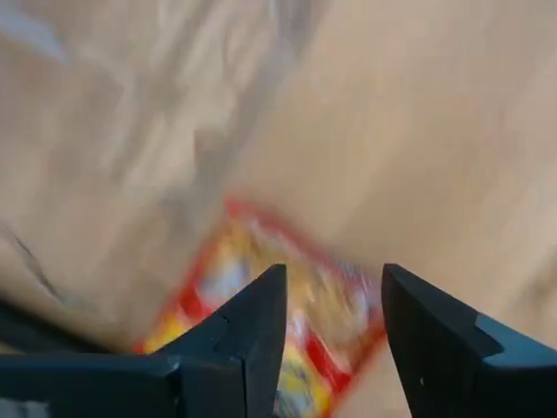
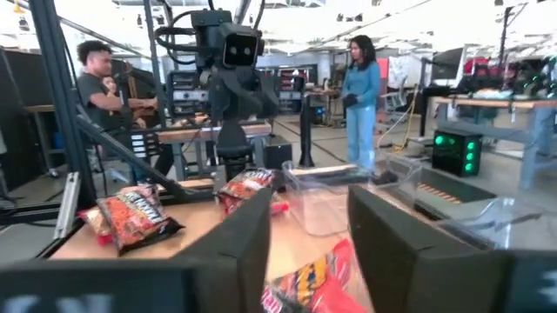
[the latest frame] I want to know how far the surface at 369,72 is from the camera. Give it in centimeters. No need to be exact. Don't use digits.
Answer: Two hundred eighty-five centimetres.
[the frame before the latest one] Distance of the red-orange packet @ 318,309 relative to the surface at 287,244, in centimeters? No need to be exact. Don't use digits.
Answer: Four centimetres.
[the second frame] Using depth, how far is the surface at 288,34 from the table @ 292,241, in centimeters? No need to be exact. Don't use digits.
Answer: Four hundred ninety-six centimetres.
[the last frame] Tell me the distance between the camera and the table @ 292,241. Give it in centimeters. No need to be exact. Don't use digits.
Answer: Fifty-one centimetres.
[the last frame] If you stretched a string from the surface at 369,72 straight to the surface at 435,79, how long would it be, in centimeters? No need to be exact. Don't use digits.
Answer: One hundred forty-six centimetres.
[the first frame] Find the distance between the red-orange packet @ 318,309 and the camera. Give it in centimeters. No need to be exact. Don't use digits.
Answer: Twenty-three centimetres.
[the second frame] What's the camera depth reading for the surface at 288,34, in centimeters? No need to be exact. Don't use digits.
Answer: Four hundred ninety-two centimetres.
